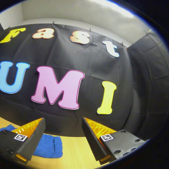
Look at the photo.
Tell me the depth offset from the surface at column 14, row 49 to the surface at column 113, row 65.
I'd say 34.6 centimetres.
What's the range from the camera to the surface at column 29, row 111?
It's roughly 37.0 centimetres from the lens.
Could you estimate how far the surface at column 86, row 105 is from the camera?
About 50.8 centimetres from the camera.
Need depth of the surface at column 51, row 78 from the camera.
Looks like 44.1 centimetres.
